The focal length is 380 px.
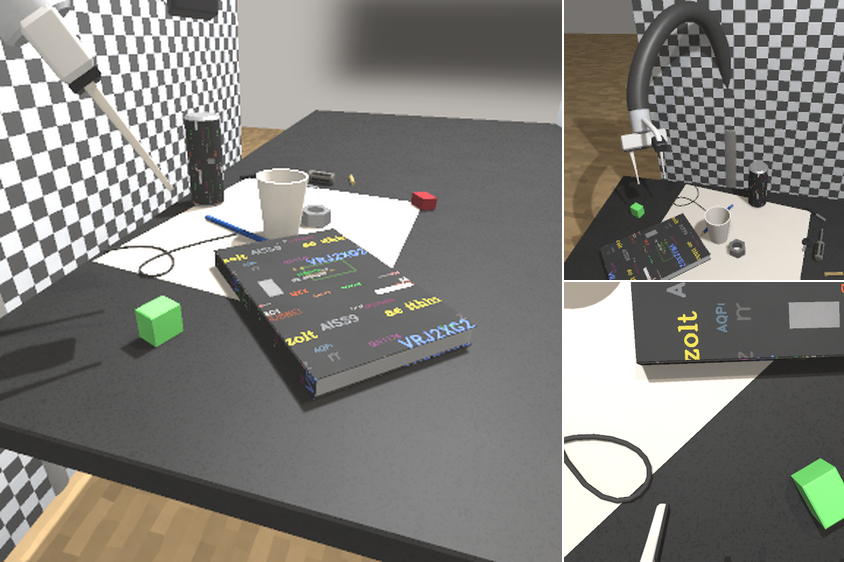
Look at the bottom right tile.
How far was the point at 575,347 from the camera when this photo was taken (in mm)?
240

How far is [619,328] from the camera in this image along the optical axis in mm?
239

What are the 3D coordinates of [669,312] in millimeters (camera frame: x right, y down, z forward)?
(-19, -61, 219)

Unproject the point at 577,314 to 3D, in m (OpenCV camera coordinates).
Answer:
(-0.074, -0.064, 0.239)

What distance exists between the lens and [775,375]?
0.800 feet

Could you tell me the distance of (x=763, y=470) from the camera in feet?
0.82

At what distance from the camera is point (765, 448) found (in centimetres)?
24.8

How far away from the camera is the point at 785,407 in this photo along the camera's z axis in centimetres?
24.6

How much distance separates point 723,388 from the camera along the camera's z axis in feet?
0.80

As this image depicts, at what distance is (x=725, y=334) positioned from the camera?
22.0 cm

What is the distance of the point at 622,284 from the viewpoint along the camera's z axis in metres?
0.24
